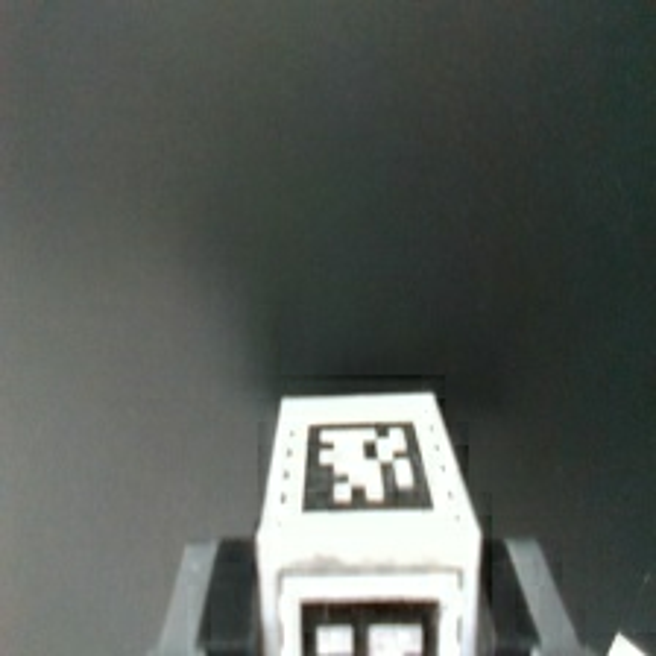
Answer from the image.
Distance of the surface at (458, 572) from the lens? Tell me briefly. Its depth is about 6.3 cm.
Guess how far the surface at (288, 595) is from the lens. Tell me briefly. Roughly 6.3 cm from the viewpoint.
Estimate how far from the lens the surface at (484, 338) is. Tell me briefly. The camera is 10.3 cm from the surface at (484, 338).
